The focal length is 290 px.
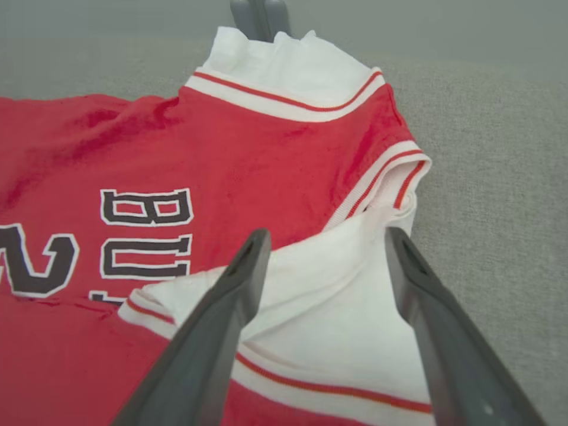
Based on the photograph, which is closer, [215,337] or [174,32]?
[215,337]

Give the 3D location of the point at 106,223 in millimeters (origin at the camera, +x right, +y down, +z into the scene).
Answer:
(-112, 7, 195)

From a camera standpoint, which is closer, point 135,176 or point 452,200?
point 452,200

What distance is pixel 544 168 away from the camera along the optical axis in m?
0.171

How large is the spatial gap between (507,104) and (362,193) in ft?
0.483

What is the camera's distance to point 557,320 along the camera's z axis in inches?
5.34

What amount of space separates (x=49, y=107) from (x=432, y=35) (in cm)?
56.3

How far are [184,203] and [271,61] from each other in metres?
0.135

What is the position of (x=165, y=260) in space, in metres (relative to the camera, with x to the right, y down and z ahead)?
(-0.068, 0.027, 0.176)

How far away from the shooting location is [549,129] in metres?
0.184

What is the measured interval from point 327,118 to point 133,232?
147mm

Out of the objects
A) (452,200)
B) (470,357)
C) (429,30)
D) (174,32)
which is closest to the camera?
(470,357)

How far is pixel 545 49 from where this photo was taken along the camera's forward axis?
415mm

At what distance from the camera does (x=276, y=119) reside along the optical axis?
0.686 ft

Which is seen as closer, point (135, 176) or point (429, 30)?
point (135, 176)

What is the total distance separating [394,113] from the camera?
0.179 m

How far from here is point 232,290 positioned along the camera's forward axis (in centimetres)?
8.0

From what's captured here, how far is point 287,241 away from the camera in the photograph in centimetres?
16.9

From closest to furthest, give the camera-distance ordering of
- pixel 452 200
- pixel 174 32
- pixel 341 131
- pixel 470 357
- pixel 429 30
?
pixel 470 357 → pixel 452 200 → pixel 341 131 → pixel 429 30 → pixel 174 32

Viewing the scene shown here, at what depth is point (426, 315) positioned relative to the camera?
7.0 centimetres

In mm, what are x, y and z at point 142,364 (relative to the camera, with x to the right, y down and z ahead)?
(-69, 74, 148)

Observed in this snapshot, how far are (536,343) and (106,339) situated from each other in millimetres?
220

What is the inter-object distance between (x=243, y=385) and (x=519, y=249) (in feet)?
0.537
